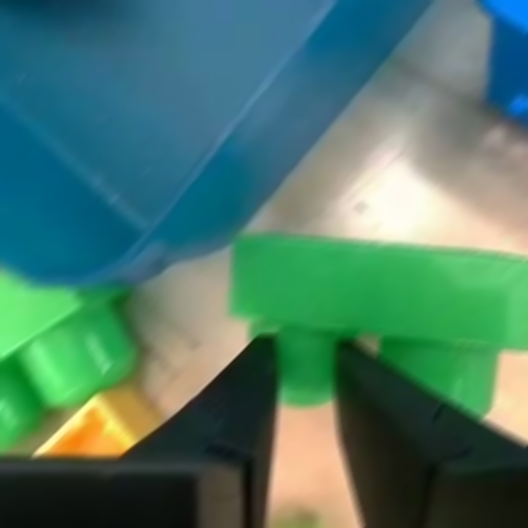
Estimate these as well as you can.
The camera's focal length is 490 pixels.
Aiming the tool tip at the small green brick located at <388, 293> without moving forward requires 1.5 cm to the right and 1.7 cm up.
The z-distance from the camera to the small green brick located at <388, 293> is 9.9 cm.
